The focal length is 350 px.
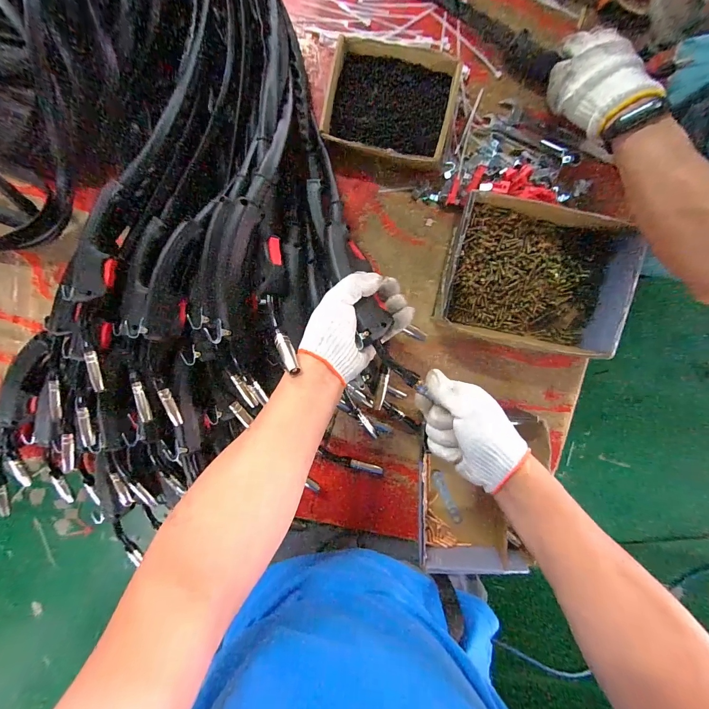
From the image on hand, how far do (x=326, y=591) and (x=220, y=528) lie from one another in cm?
20.4

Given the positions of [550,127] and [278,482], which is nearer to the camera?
[278,482]

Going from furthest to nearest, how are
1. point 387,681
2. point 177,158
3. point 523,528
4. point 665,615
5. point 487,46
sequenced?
point 487,46, point 177,158, point 523,528, point 387,681, point 665,615

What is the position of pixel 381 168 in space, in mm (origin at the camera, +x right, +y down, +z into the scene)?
(39, -274, 511)

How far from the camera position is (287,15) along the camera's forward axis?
0.498 m

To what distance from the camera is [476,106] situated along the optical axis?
0.514m

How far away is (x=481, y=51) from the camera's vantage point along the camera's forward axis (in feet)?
1.661

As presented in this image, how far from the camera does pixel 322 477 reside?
58.4 centimetres

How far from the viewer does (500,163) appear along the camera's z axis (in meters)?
0.509

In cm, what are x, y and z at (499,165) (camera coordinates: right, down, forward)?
(21.2, -27.6, 50.7)

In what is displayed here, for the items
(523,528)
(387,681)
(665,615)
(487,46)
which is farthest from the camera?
(487,46)

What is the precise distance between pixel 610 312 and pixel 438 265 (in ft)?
0.822

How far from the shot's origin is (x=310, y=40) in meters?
0.513

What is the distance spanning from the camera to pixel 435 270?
1.815 feet

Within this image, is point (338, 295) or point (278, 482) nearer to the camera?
point (278, 482)

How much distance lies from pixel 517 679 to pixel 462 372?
487 millimetres

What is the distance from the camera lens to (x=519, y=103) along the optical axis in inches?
19.93

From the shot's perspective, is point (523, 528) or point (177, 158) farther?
point (177, 158)

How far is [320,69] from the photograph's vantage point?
51.8 cm

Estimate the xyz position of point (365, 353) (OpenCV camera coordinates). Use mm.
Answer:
(13, -1, 415)

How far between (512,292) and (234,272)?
0.401 m

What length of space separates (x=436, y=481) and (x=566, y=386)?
257 mm

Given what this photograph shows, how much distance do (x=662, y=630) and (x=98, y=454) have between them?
693 mm
